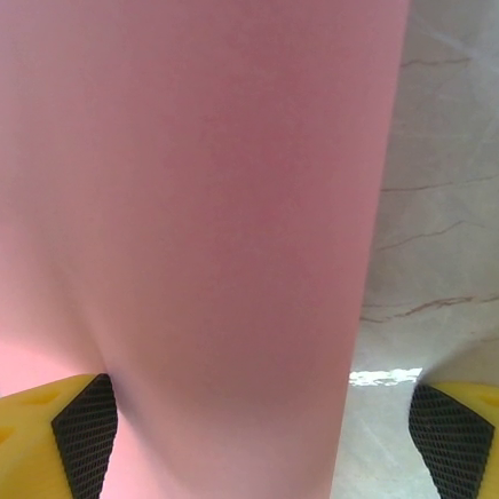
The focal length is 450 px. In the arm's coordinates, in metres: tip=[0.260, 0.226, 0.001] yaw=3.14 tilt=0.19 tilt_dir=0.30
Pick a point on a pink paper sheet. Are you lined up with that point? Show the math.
Pink paper sheet: pixel (144, 133)
Going straight down, the gripper lands at: (269, 395)
Gap right in the picture ≈ -0.019 m
Gap up in the picture ≈ 0.055 m
Picture right, in the arm's axes = (cos(yaw), sin(yaw)) = (cos(3.14), sin(3.14)) = (-1.000, 0.002)
Picture up, in the arm's axes = (-sin(yaw), cos(yaw)) = (-0.002, -1.000)
Move = gap right · picture right + gap up · picture up = -0.019 · (-1.000, 0.002) + 0.055 · (-0.002, -1.000) = (0.019, -0.055) m
New position = tip + move = (0.260, 0.226) + (0.019, -0.055) = (0.279, 0.171) m
Length of the move = √(0.019² + (-0.055)²) = 0.058 m
Lined up (within 0.02 m)? 0.058 ≥ 0.02, so no
